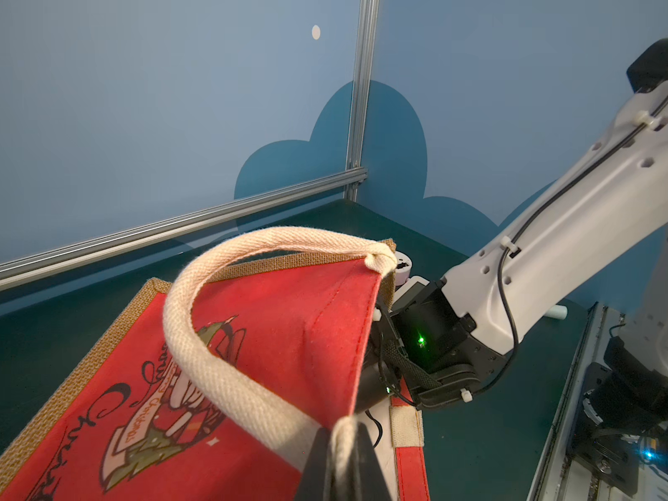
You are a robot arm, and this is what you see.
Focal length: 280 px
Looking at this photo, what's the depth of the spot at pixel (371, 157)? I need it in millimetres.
850 mm
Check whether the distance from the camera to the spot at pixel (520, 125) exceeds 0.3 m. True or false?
true
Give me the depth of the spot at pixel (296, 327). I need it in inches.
5.1 in
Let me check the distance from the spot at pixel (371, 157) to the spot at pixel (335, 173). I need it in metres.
0.118 m
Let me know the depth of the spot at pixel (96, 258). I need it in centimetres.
50.3 cm
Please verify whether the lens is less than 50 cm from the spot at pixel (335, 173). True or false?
false
